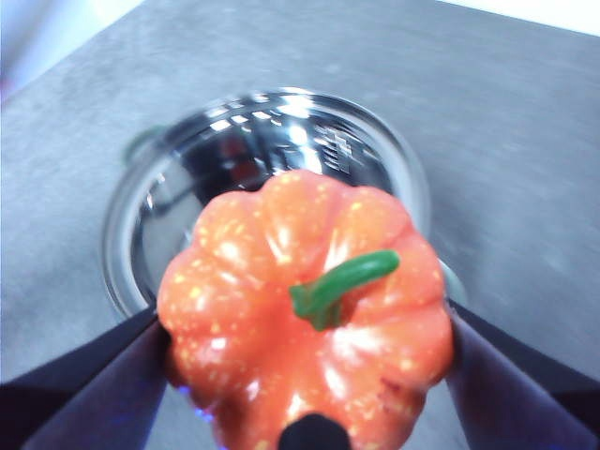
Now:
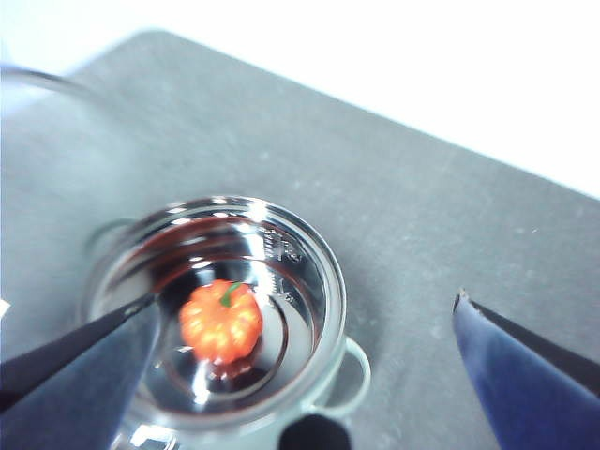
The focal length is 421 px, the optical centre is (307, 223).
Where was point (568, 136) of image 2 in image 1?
out of view
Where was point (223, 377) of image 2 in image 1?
hidden
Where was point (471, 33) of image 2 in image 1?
out of view
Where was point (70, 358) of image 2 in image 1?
on the gripper
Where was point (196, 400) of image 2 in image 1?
hidden
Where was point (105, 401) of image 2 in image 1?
on the gripper
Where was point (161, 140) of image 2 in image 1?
[221, 62]
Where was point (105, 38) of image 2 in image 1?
out of view
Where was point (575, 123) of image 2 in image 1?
out of view
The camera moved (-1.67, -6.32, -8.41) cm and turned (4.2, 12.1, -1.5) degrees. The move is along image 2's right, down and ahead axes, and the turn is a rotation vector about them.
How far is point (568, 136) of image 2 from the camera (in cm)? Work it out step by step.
In image 1: out of view, so can't triangulate
Depth by eye: about 61.2 cm
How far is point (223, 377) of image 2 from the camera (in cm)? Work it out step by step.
In image 1: hidden, so can't triangulate
Depth by eye: about 43.9 cm
